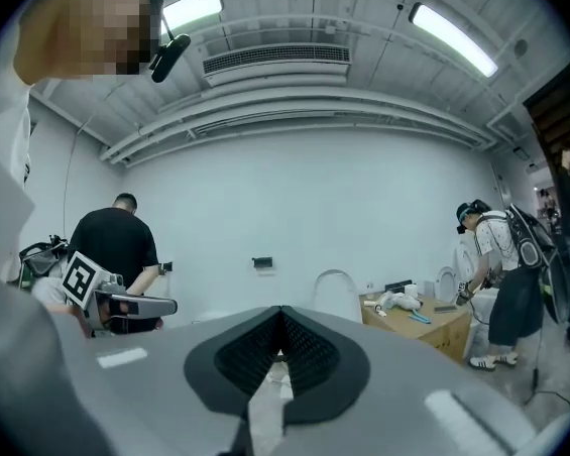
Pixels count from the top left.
Prompt: camera to point (369, 250) distance pls
Round it.
Response: About 1.3 metres from the camera.

Prompt: What's the z-distance of point (194, 283) from the camera? Round it.
Response: That's 1.4 metres.

Prompt: Depth estimate for point (216, 221), please. Round it.
Response: Point (216, 221) sits about 1.5 metres away.

Prompt: camera to point (183, 142) distance pls
Round it.
Response: I'd say 1.6 metres.

Prompt: Tell me how far into the scene point (331, 259) sits, measured from the camera. Round it.
Response: 1.4 metres or so.

Prompt: For this image, determine the depth of point (196, 303). Round it.
Response: It's roughly 1.4 metres from the lens.

Prompt: I want to know how far point (243, 140) is from the camera. Round it.
Response: That's 1.6 metres.

Prompt: For the log: distance between point (183, 142) and point (243, 140)? Round it.
Response: It comes to 0.8 metres.

